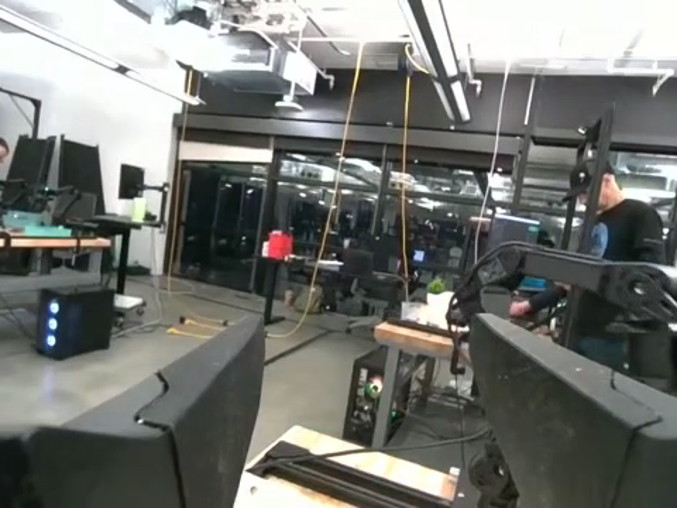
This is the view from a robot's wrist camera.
Measured in 3D, the distance from the point at x=535, y=158 to the point at x=666, y=120 is 1.20 m.
Going straight from the point at x=48, y=306 to the point at x=666, y=325 covers 3.65 m.
The distance from the camera to the point at x=116, y=409 is 0.06 m.
From the lens, the point at x=535, y=158 is about 4.83 m away.
Of the point at x=123, y=340 and the point at x=666, y=120, the camera is closer to the point at x=123, y=340.
The photo places the point at x=48, y=306 at a depth of 3.20 m.
The photo places the point at x=666, y=325 at a depth of 0.49 m.
